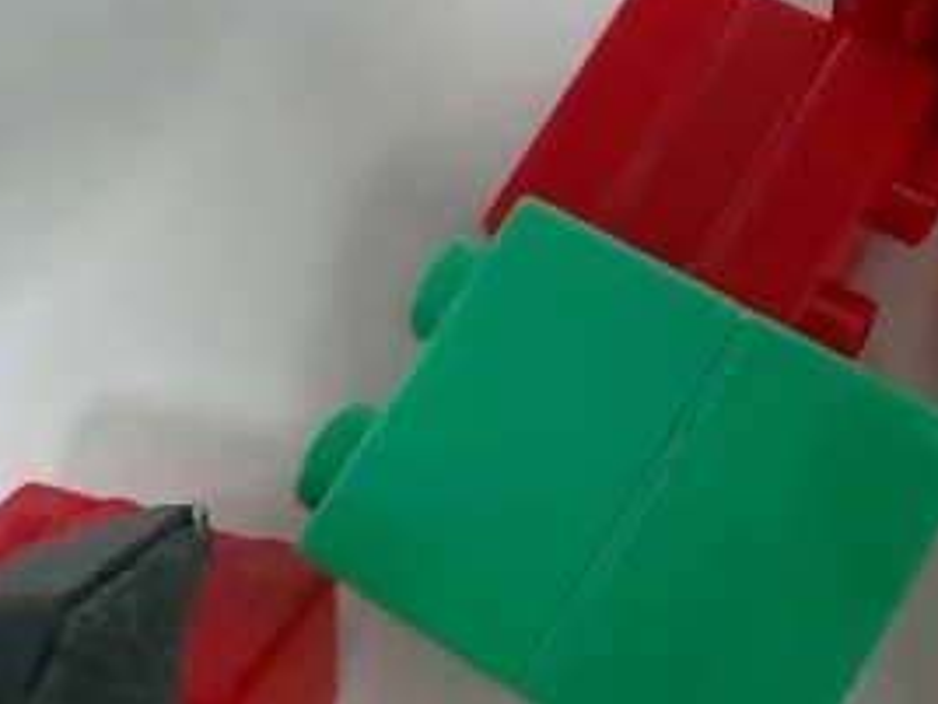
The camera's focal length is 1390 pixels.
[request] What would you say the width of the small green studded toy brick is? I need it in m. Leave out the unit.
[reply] 0.037
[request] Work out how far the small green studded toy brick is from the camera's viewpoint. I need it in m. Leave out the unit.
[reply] 0.097
